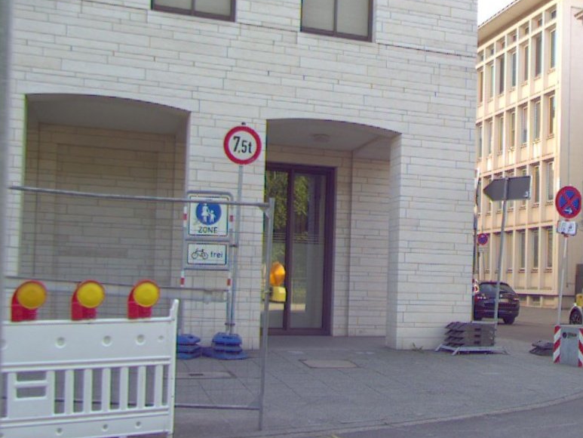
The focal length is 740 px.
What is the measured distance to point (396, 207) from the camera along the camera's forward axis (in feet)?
42.3

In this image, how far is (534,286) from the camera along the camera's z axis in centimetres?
3578

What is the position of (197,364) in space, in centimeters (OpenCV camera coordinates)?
(-132, 203, 1093)

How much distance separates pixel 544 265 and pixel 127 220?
26083mm

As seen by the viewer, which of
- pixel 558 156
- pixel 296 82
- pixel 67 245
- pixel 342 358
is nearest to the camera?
pixel 342 358

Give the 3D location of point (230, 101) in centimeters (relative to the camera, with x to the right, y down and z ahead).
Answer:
(-94, -179, 1218)

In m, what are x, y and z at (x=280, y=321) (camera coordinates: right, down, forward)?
(-0.19, 2.05, 15.60)

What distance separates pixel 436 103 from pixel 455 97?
0.39 meters

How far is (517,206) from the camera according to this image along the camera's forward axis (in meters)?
38.3

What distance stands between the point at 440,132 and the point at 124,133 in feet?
19.7

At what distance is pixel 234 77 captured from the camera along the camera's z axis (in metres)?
12.2

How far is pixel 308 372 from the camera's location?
374 inches

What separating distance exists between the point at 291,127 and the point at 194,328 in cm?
435

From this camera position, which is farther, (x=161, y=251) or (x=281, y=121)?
(x=161, y=251)

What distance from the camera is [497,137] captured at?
41.4 m

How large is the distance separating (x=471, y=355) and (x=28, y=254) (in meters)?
8.15

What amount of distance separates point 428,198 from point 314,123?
251cm

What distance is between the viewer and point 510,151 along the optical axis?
3923 cm

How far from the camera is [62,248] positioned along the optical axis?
47.5 feet

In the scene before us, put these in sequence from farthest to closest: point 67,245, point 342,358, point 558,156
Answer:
1. point 558,156
2. point 67,245
3. point 342,358

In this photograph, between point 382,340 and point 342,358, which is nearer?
point 342,358

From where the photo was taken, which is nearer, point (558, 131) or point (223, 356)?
point (223, 356)

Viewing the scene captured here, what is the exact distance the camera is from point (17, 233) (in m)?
14.1
